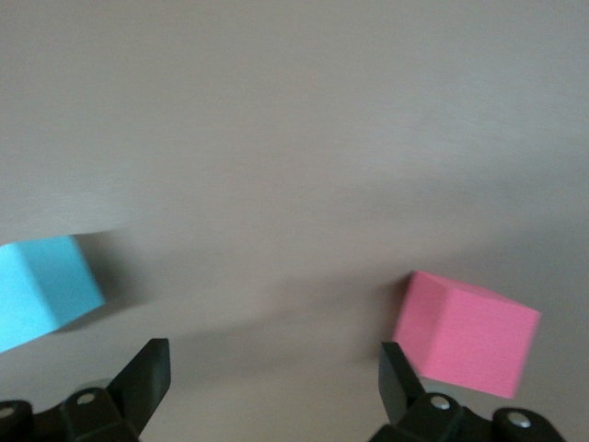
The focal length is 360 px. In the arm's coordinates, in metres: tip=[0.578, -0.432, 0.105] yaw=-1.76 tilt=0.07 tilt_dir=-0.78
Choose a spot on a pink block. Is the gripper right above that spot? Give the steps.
Pink block: at (465, 336)
Spot straight below the gripper: (279, 300)
Offset right in the picture ≈ 0.117 m
Offset up in the picture ≈ -0.012 m
Picture right, in the arm's axes = (cos(yaw), sin(yaw)) = (cos(-1.76), sin(-1.76)) = (-0.188, -0.982)
Picture up, in the arm's axes = (-sin(yaw), cos(yaw)) = (0.982, -0.188)
Move = offset right * picture right + offset up * picture up = 0.117 * (-0.188, -0.982) + (-0.012) * (0.982, -0.188) = (-0.034, -0.113) m
Goal = tip + move = (0.578, -0.432) + (-0.034, -0.113) = (0.544, -0.545) m
Distance to move = sqrt((-0.034)^2 + (-0.113)^2) = 0.118 m
Lined up (within 0.02 m)? 0.118 >= 0.02, so no
